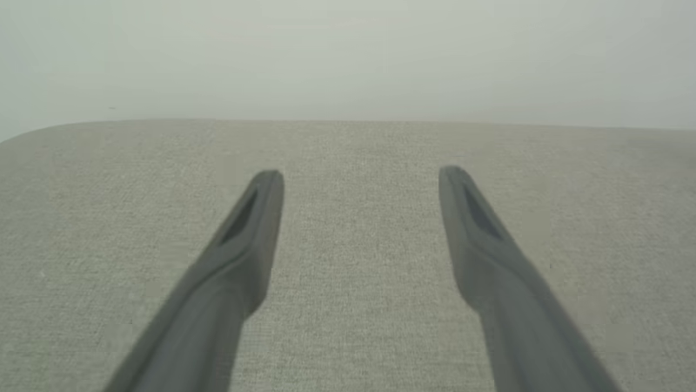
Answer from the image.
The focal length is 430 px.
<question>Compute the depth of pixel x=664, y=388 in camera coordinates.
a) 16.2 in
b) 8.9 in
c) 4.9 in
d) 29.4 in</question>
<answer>b) 8.9 in</answer>
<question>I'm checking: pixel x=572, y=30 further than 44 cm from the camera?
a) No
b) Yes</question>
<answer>b) Yes</answer>
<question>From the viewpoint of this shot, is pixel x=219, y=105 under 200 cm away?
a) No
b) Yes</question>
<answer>b) Yes</answer>
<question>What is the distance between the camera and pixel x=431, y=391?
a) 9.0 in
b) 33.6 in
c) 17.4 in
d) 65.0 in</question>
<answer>a) 9.0 in</answer>
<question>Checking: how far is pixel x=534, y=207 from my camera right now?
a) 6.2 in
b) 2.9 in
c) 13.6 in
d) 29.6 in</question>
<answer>c) 13.6 in</answer>
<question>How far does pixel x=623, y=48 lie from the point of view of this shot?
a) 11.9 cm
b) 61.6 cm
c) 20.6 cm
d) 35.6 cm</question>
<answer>b) 61.6 cm</answer>
